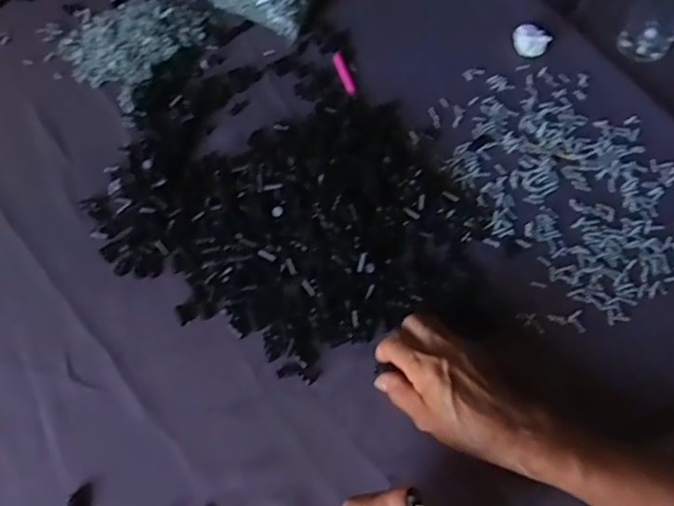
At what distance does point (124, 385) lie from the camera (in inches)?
17.62

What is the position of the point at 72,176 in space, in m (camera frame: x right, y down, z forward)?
(-0.282, -0.082, 0.562)

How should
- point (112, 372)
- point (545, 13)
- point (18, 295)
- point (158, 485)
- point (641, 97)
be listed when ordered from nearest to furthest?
point (158, 485), point (112, 372), point (18, 295), point (641, 97), point (545, 13)

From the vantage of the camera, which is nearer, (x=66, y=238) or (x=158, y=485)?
(x=158, y=485)

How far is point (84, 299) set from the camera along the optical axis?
0.49 m

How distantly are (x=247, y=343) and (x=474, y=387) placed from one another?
0.20 m

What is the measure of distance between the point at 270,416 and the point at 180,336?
4.32 inches

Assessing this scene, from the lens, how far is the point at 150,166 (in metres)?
0.56

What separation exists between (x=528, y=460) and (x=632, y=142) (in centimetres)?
38.3

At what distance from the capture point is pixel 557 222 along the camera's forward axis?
0.52m

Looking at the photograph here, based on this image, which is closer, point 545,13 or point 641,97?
point 641,97

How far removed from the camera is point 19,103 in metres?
0.62

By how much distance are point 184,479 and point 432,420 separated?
0.647 feet

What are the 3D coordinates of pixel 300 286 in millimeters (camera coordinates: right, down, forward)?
(-33, 31, 481)

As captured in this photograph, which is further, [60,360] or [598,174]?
[598,174]

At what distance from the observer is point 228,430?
430 mm

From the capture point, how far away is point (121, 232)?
0.52 metres

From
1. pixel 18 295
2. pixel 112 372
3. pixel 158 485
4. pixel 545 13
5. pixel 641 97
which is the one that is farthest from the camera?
pixel 545 13

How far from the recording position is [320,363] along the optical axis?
44.9 cm

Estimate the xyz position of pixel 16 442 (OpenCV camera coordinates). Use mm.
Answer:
(-261, 154, 429)

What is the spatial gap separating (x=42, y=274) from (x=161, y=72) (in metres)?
0.28

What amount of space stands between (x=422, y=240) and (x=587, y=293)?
15.6 cm

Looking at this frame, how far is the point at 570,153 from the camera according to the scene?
1.841 ft
